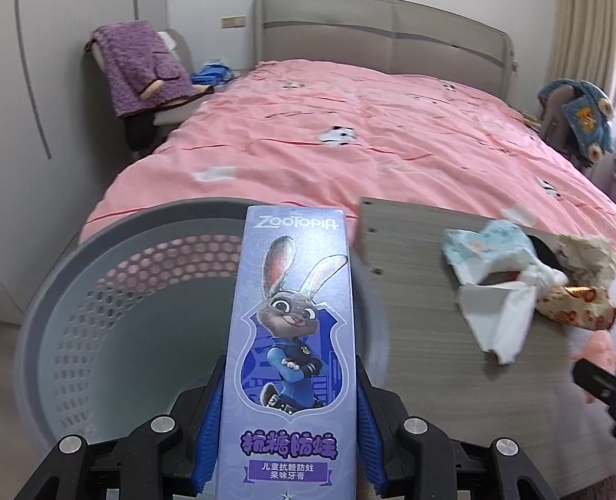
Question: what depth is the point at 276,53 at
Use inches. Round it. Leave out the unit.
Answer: 74

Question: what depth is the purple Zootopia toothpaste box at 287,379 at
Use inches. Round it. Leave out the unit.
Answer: 4

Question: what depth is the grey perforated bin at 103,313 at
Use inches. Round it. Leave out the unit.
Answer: 10

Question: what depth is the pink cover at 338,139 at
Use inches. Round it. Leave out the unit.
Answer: 26

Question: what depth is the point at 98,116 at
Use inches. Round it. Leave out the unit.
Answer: 49

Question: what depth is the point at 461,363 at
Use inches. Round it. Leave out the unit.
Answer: 8

